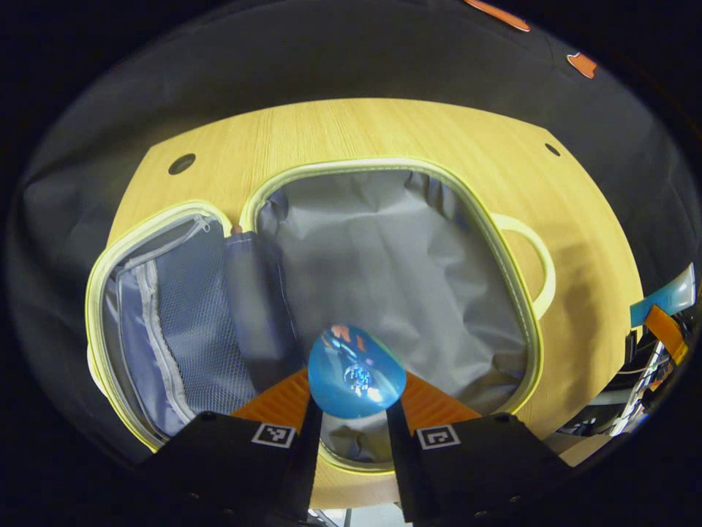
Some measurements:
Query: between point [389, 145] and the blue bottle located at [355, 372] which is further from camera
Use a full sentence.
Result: Checking point [389, 145] against the blue bottle located at [355, 372], the farther from the camera turns out to be point [389, 145].
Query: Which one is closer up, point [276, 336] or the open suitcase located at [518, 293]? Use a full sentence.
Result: Between point [276, 336] and the open suitcase located at [518, 293], the one closer to the camera is point [276, 336].
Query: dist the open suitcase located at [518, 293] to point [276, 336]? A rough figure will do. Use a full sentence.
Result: The distance from the open suitcase located at [518, 293] to point [276, 336] is 0.22 m.
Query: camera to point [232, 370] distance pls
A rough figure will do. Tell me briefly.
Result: The picture puts point [232, 370] at a depth of 0.17 m.
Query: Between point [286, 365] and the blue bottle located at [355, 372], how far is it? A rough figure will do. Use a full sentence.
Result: The actual distance between the blue bottle located at [355, 372] and point [286, 365] is close to 0.07 m.
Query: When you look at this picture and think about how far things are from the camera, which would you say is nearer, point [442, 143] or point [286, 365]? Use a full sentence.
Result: Of point [442, 143] and point [286, 365], the lower depth value goes to point [286, 365].
